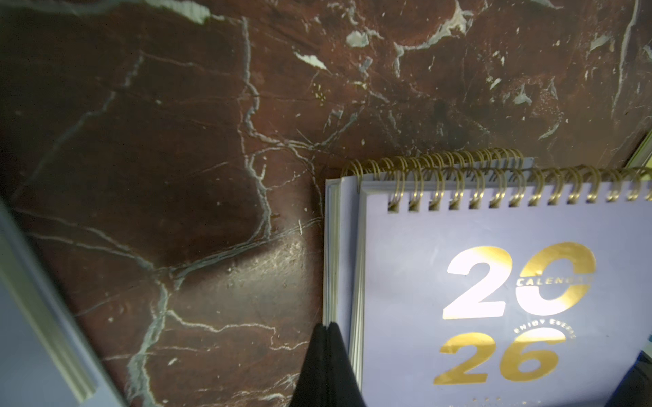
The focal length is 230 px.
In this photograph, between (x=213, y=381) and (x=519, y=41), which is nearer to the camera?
(x=213, y=381)

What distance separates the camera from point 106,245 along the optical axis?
94mm

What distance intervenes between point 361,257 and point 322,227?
0.037 m

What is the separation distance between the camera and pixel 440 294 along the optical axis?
0.112 meters

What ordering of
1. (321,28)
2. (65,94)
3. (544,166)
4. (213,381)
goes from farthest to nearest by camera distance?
(544,166)
(213,381)
(321,28)
(65,94)

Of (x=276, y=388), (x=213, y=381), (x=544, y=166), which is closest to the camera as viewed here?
(x=213, y=381)

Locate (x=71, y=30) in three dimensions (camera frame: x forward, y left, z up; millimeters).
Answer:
(75, 84, 53)

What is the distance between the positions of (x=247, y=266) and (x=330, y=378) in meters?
0.072

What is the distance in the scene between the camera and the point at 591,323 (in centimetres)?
12.0

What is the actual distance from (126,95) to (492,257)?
0.550ft

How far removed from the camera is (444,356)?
123mm

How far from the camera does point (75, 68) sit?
7.8 cm

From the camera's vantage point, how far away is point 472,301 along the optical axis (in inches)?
4.49

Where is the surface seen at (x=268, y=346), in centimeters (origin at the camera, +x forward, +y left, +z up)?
(14.0, 3.5, -8.3)

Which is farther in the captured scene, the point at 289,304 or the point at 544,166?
the point at 544,166

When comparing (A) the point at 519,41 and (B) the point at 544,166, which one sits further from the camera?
(B) the point at 544,166

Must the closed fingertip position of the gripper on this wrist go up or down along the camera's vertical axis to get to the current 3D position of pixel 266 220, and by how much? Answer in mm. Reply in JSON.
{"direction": "up", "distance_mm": 41}

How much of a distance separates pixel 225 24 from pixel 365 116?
0.076m

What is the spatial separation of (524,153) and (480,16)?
12.1 cm

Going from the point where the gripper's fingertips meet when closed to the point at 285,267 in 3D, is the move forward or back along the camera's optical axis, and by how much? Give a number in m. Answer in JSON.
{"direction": "forward", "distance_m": 0.036}

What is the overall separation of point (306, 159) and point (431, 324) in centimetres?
10.2

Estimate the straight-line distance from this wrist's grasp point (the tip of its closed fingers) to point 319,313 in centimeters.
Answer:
5.9

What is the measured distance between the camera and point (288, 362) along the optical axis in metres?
0.150

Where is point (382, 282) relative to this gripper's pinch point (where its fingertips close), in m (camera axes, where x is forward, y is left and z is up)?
(0.013, -0.027, 0.015)

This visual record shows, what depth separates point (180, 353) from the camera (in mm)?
119

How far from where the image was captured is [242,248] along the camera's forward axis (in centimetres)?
11.8

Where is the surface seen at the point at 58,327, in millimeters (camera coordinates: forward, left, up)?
(87, 103, -45)
